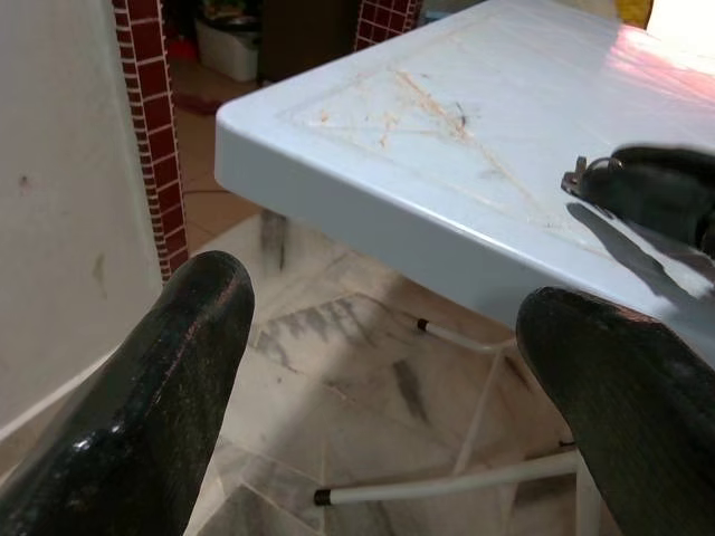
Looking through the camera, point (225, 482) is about 80.0 cm away.
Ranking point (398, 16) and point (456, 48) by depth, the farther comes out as point (398, 16).
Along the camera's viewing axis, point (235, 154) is 26.4 cm out.
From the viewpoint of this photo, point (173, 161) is 73.5 cm away.
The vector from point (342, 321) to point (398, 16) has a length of 84.9 cm.
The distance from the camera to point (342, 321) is 108.7 cm.
